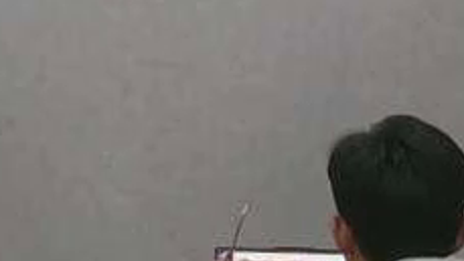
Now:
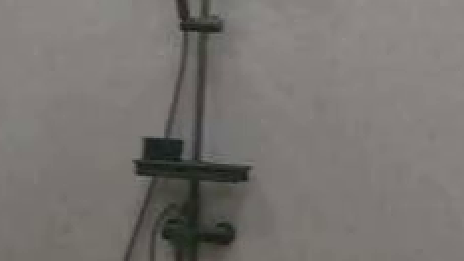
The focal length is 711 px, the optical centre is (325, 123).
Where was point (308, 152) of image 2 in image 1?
out of view
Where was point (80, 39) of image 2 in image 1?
out of view
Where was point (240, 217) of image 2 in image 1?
out of view
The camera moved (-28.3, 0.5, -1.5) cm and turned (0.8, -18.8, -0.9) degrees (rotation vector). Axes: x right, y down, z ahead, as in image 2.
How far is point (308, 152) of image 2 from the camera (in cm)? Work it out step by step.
In image 1: out of view, so can't triangulate
Depth by eye ≈ 185.5 cm
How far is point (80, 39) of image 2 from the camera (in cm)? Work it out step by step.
In image 1: out of view, so can't triangulate
Depth by eye ≈ 195.4 cm
